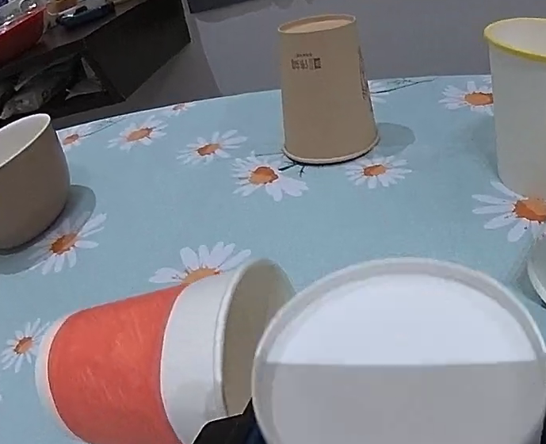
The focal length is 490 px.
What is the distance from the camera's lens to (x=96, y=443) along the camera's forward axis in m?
0.158

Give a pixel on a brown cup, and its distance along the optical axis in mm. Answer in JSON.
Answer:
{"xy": [326, 89], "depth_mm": 298}

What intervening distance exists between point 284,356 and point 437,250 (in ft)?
0.532

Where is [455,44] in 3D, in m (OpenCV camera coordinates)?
(0.335, -0.352, 0.856)

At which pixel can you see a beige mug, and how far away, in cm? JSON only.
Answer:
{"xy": [5, 189], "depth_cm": 30.3}

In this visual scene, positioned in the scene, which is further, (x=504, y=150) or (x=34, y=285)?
(x=34, y=285)

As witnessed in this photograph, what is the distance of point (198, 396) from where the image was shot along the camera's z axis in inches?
4.90

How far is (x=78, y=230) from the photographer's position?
13.13 inches

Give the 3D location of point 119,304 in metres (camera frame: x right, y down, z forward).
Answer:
(-0.056, 0.028, 0.166)

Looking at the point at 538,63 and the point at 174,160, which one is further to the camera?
the point at 174,160

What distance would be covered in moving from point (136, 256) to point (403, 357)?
0.761 ft

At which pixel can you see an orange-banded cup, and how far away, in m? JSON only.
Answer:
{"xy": [147, 373], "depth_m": 0.134}

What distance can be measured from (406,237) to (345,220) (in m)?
0.038

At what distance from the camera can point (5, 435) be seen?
0.202m

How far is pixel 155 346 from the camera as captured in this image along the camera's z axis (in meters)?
0.137

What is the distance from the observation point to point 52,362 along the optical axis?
159 mm

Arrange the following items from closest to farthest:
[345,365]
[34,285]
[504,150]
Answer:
[345,365] → [504,150] → [34,285]

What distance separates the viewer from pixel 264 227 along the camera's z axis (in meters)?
0.281

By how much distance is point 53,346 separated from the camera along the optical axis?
0.531 feet

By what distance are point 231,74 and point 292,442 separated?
102.1 cm
